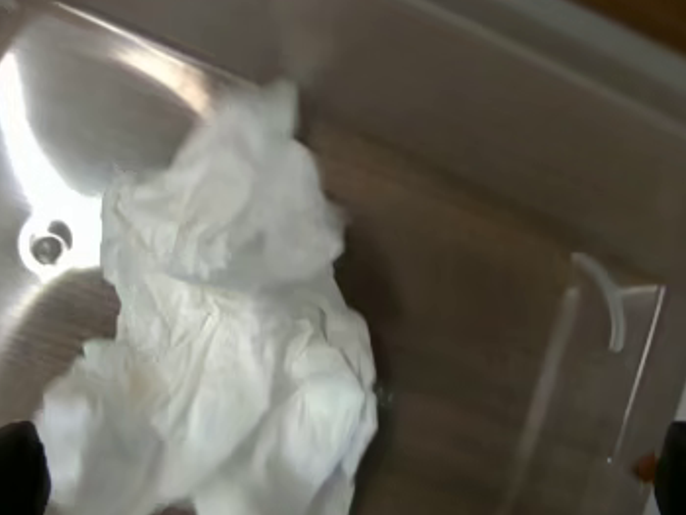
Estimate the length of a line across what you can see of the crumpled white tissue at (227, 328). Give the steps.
Real size ≈ 7.8 cm
Edges: (117, 295), (375, 374)
Size in pixels = sqrt((375 - 117)^2 + (374 - 295)^2) = 270 px
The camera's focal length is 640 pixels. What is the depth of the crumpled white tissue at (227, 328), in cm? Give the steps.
Depth = focal length * real size / size in pixels = 640 * 7.8 / 270 = 18.5 cm
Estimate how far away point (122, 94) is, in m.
0.220
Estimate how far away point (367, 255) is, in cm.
22.3
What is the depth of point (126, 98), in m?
0.220
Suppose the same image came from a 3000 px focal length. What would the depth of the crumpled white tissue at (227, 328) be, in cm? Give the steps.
Depth = focal length * real size / size in pixels = 3000 * 7.8 / 270 = 86.7 cm
